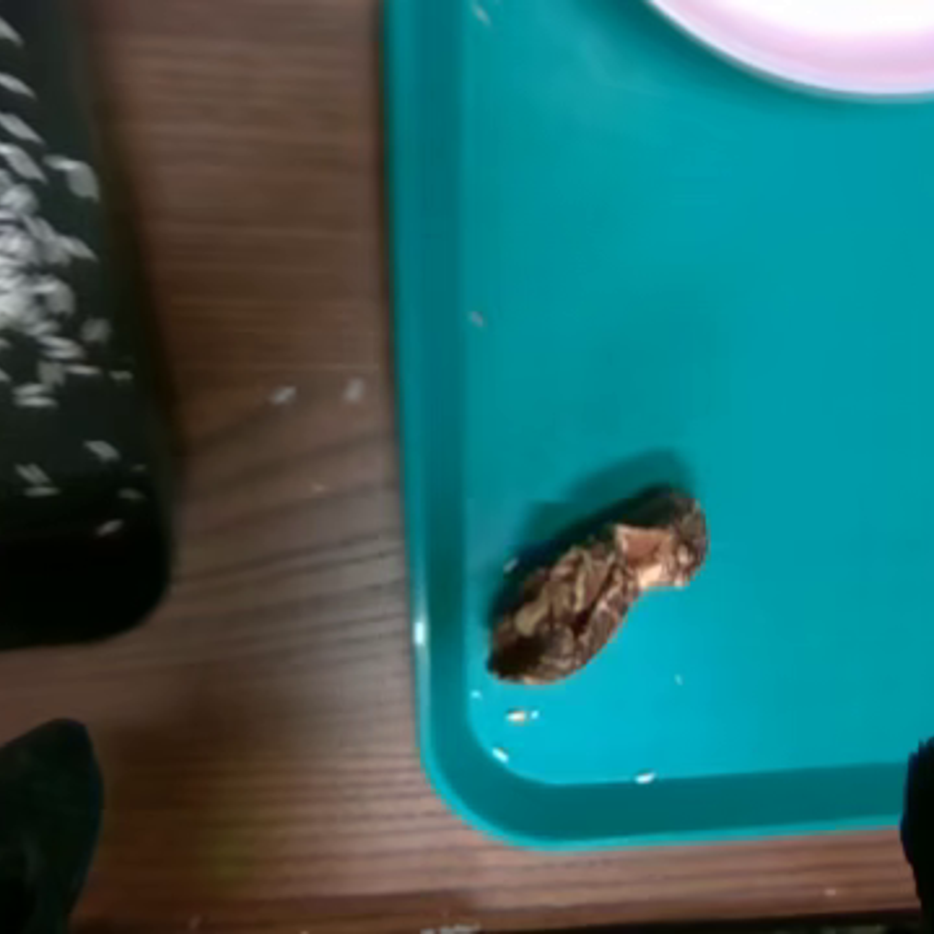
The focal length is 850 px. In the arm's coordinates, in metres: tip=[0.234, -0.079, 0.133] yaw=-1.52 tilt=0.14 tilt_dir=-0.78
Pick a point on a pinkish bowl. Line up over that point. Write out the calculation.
Pinkish bowl: pixel (847, 47)
Where the gripper would land: (449, 413)
Offset right in the image ≈ 0.093 m
Offset up in the image ≈ 0.088 m
Image right, in the arm's axes = (cos(yaw), sin(yaw)) = (cos(-1.52), sin(-1.52)) = (0.051, -0.999)
Image up, in the arm's axes = (-sin(yaw), cos(yaw)) = (0.999, 0.051)
Move = offset right × image right + offset up × image up = 0.093 × (0.051, -0.999) + 0.088 × (0.999, 0.051) = (0.093, -0.088) m
Target = tip + move = (0.234, -0.079) + (0.093, -0.088) = (0.327, -0.167) m
Distance to move = √(0.093² + (-0.088)²) = 0.128 m
Lined up to begin with (within 0.02 m)? 0.128 ≥ 0.02, so no
